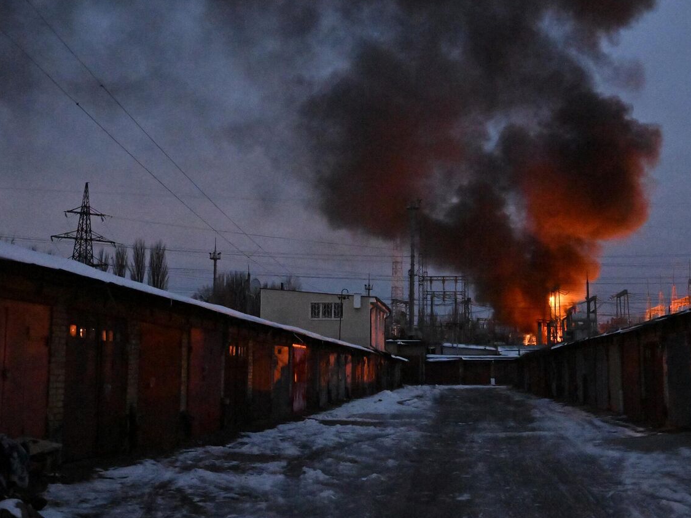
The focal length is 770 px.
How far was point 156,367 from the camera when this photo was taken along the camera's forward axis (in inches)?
608

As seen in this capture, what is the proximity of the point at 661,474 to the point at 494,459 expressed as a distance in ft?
10.1

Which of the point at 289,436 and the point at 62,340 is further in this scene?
the point at 289,436

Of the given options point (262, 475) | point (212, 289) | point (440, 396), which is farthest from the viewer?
point (212, 289)

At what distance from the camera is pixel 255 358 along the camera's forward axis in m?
22.1

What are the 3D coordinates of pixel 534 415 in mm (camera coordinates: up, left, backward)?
(-5354, -6455, -25909)

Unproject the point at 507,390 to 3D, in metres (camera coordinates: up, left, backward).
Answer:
(-9.77, -11.99, -56.46)

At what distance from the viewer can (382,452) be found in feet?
48.1

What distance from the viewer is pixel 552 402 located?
3620 cm

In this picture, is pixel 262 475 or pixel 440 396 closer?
pixel 262 475

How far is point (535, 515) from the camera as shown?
847cm

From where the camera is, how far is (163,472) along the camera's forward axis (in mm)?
11412

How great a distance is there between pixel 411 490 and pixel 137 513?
3.59m

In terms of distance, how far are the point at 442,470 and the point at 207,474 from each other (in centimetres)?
365

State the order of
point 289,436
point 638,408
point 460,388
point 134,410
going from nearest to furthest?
1. point 134,410
2. point 289,436
3. point 638,408
4. point 460,388

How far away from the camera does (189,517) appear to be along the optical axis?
8.56 meters

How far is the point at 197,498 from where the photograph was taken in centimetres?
959

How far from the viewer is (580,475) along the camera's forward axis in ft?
37.4

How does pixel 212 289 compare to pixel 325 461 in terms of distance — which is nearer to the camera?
pixel 325 461

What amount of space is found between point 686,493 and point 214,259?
68760 mm

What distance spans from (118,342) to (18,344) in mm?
3172

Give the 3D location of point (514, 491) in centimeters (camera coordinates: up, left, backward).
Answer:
(-307, -222, -1001)

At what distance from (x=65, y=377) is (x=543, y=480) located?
286 inches
